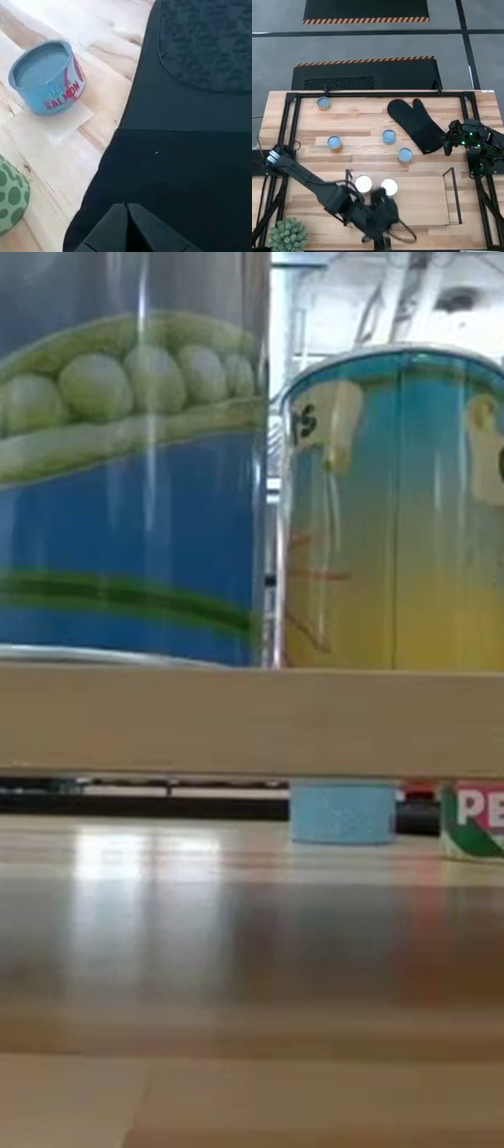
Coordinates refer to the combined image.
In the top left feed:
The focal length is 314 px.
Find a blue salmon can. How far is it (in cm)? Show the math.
Position in the image: (48, 75)
Opposite edges: (18, 94), (78, 64)
Size in pixels = √((78 − 18)² + (94 − 64)²) = 67 px
Physical size ≈ 6.0 cm
Distance from the camera = focal length × physical size ÷ size in pixels = 314 × 6.0 ÷ 67 = 28.1 cm
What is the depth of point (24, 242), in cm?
22.5
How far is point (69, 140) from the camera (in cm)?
26.3
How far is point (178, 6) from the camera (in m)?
0.281
